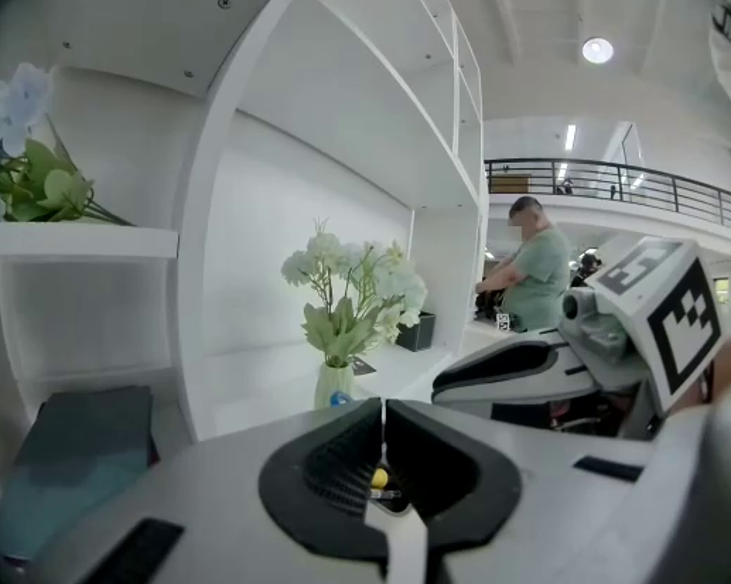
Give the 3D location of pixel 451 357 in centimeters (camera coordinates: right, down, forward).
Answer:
(28.9, 22.1, 66.6)

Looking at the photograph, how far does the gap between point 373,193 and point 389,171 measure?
0.104 metres

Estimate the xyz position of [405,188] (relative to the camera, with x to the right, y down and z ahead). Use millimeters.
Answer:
(113, -306, 586)

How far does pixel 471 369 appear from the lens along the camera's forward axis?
15.0 centimetres

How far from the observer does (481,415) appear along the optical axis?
0.110 metres

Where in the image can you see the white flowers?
[348,286]

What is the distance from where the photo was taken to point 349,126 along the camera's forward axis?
1.073 feet

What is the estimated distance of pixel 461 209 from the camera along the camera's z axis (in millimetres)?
650

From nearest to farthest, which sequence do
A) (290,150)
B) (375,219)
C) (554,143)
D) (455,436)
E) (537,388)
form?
1. (455,436)
2. (537,388)
3. (290,150)
4. (375,219)
5. (554,143)

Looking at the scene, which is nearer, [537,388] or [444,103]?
[537,388]

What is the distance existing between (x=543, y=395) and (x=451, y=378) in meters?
0.073

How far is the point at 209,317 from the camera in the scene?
313mm

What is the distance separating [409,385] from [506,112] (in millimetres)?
5728

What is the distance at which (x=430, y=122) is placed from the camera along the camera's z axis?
29.1cm

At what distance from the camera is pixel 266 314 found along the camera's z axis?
0.397 metres

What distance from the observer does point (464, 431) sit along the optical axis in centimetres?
6.5

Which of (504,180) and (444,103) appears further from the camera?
(504,180)

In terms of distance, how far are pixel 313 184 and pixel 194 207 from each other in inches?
14.99
